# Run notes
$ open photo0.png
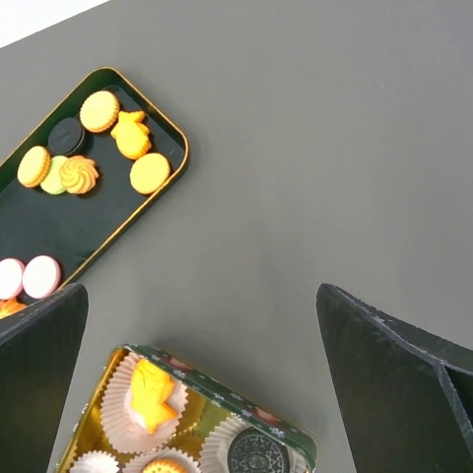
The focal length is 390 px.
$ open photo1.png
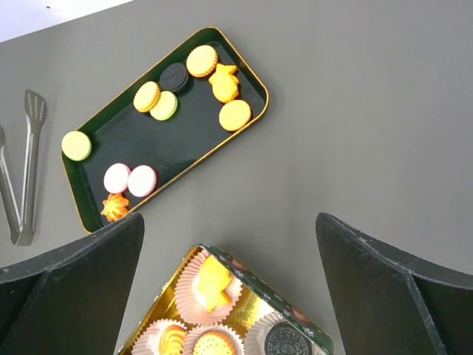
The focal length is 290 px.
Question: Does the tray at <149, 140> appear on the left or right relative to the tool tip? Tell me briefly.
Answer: Should be left.

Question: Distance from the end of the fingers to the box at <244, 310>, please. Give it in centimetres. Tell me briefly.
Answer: About 20.4 centimeters.

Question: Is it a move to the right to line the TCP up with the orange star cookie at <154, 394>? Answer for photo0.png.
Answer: no

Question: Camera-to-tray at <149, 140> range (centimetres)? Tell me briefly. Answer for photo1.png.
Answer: Around 42.9 centimeters.

